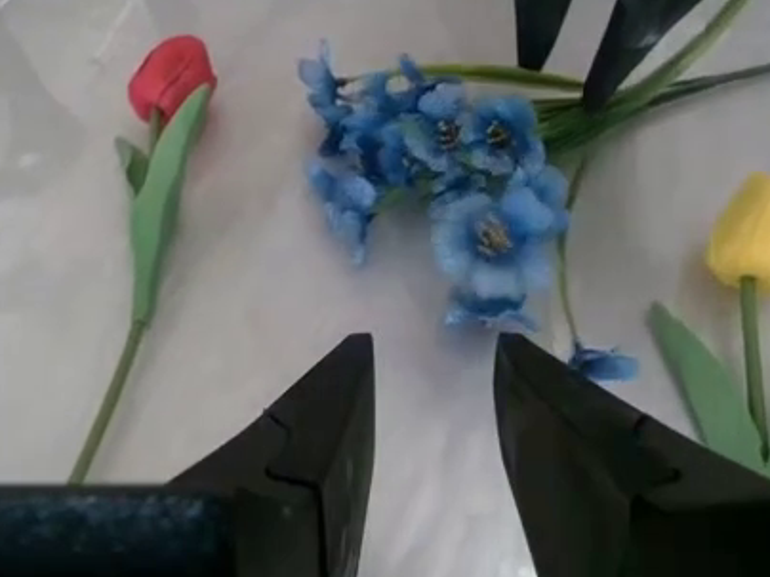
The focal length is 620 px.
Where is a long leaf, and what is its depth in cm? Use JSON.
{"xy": [155, 204], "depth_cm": 24.3}
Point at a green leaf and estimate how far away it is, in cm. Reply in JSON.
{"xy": [709, 391], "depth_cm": 21.0}
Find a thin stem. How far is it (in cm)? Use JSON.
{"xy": [100, 423], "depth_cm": 20.5}
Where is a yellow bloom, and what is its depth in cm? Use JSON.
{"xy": [761, 233], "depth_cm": 22.0}
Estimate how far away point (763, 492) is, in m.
0.06
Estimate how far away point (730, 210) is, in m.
0.23
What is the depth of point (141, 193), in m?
0.25
